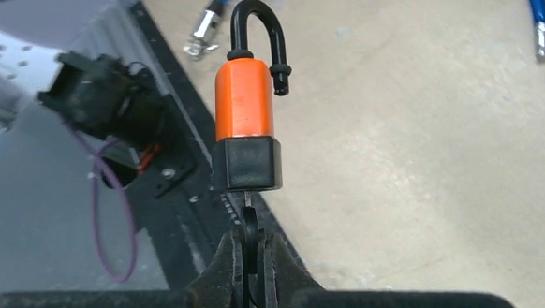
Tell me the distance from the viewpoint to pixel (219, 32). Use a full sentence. Pixel (219, 32) has a depth from the camera of 55.4 cm.
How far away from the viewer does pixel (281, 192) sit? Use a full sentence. Pixel (281, 192) sits 43.4 cm from the camera.
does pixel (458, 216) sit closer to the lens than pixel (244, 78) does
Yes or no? No
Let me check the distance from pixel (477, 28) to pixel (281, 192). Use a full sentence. The 3D distance between pixel (477, 28) and pixel (281, 192) comes to 25.0 cm.
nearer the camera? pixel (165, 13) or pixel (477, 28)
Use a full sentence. In the depth comparison of pixel (165, 13) and pixel (477, 28), the closer one is pixel (477, 28).
